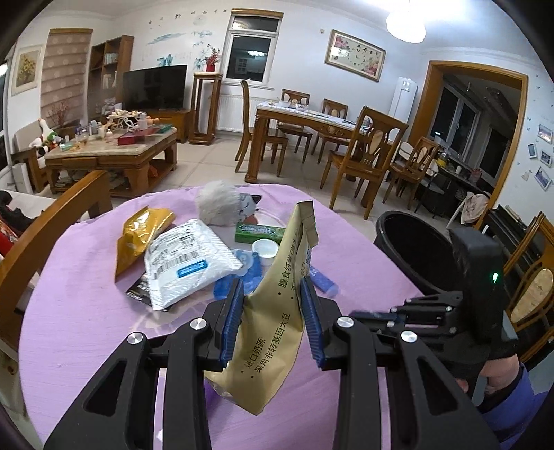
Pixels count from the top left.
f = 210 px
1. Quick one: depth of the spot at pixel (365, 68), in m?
2.517 metres
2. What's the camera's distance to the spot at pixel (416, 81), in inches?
96.2 inches
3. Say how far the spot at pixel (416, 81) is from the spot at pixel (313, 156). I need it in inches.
100.0 inches
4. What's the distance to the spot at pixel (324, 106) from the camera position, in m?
2.981 metres
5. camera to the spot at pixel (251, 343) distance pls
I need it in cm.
9.8 centimetres
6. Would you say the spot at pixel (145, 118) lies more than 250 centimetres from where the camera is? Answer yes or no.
No
